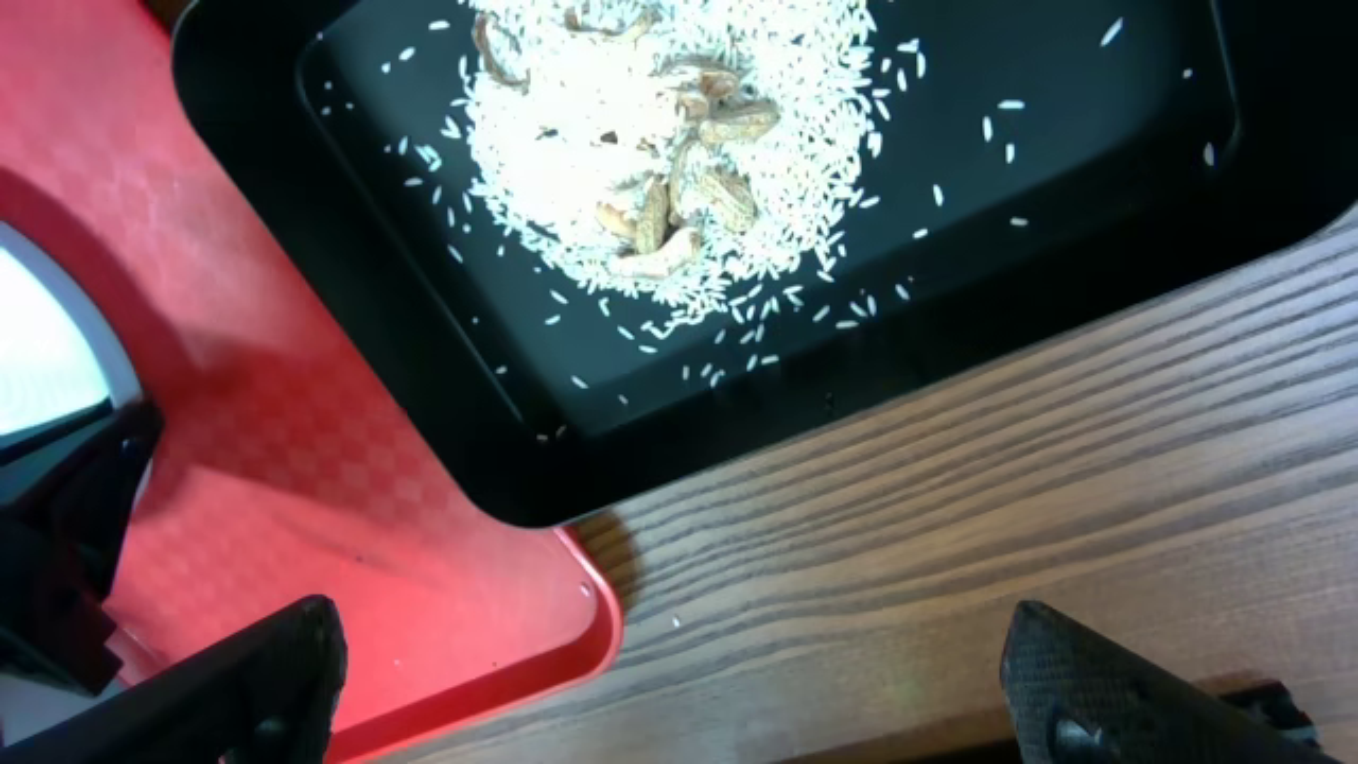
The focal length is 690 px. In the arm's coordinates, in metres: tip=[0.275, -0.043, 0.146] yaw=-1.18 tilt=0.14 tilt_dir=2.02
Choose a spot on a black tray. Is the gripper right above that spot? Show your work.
Black tray: pixel (1153, 219)
Going straight down, the gripper lands at: (739, 292)
Offset right in the picture ≈ 0.120 m
Offset up in the picture ≈ 0.031 m
Picture right, in the arm's axes = (cos(yaw), sin(yaw)) = (cos(-1.18), sin(-1.18)) = (0.381, -0.925)
Picture up, in the arm's axes = (-sin(yaw), cos(yaw)) = (0.925, 0.381)
Move = offset right · picture right + offset up · picture up = 0.120 · (0.381, -0.925) + 0.031 · (0.925, 0.381) = (0.074, -0.099) m
Goal = tip + move = (0.275, -0.043) + (0.074, -0.099) = (0.349, -0.142) m
Distance to move = √(0.074² + (-0.099)²) = 0.124 m
Lined up (within 0.02 m)? 0.124 ≥ 0.02, so no
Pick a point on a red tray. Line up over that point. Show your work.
Red tray: pixel (304, 501)
Going straight down, the gripper lands at: (739, 292)
Offset right in the picture ≈ -0.193 m
Offset up in the picture ≈ -0.111 m
Picture right, in the arm's axes = (cos(yaw), sin(yaw)) = (cos(-1.18), sin(-1.18)) = (0.381, -0.925)
Picture up, in the arm's axes = (-sin(yaw), cos(yaw)) = (0.925, 0.381)
Move = offset right · picture right + offset up · picture up = -0.193 · (0.381, -0.925) + (-0.111) · (0.925, 0.381) = (-0.176, 0.136) m
Goal = tip + move = (0.275, -0.043) + (-0.176, 0.136) = (0.099, 0.093) m
Distance to move = √((-0.176)² + 0.136²) = 0.222 m
Lined up before the move (within 0.02 m)? 0.222 ≥ 0.02, so no
